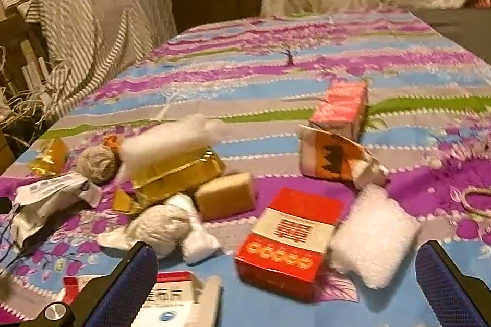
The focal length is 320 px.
Query: Out of the white bubble-wrap wad and the gold foil wrapper, which one is the farther away?
Result: The gold foil wrapper is the farther one.
Query: Give an estimate of the overall length of the tan cardboard block. (Unit: metres)
Result: Roughly 0.05 m at its longest.
Query: How far from the crumpled grey paper ball at [162, 227] is the pink carton at [339, 123]? (Unit: metres)
Result: roughly 0.22 m
Query: Width of the tan cardboard block please. (Unit: metres)
Result: Maybe 0.04 m.
Query: Between the pink carton and the crumpled grey paper ball, which is at greater depth?
Result: The pink carton, I'd say.
